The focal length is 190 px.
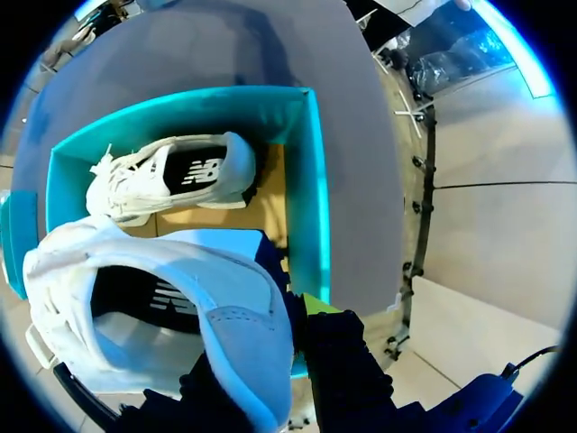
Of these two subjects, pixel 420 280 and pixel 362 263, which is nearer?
pixel 362 263

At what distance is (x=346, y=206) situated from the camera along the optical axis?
0.308 m

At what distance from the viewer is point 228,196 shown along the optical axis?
218 mm

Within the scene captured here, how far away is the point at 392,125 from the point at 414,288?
1355 millimetres

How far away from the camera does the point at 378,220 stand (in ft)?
1.051

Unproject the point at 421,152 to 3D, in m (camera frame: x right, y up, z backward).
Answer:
(1.147, 0.582, -1.255)

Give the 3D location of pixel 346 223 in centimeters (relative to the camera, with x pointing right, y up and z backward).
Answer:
(10.0, -0.4, -30.9)

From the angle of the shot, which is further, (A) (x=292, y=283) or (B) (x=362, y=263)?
(B) (x=362, y=263)

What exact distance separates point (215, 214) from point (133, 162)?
0.142 metres

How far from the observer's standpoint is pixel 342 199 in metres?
0.306

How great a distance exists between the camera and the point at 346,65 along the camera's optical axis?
0.982 ft

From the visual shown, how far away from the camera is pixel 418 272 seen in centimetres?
118.8

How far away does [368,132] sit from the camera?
311mm

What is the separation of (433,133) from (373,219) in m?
1.641

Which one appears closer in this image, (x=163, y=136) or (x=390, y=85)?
(x=163, y=136)

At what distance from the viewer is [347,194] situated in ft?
1.007

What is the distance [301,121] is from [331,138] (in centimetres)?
13.9

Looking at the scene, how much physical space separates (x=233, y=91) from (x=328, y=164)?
0.655 feet

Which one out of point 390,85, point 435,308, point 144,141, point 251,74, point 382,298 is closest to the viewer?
point 144,141

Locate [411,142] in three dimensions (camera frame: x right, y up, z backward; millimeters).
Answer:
(1025, 643, -1230)

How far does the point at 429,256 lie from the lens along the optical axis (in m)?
1.127

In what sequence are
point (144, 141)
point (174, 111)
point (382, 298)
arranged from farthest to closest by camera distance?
point (382, 298), point (144, 141), point (174, 111)

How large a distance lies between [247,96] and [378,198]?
27.5cm
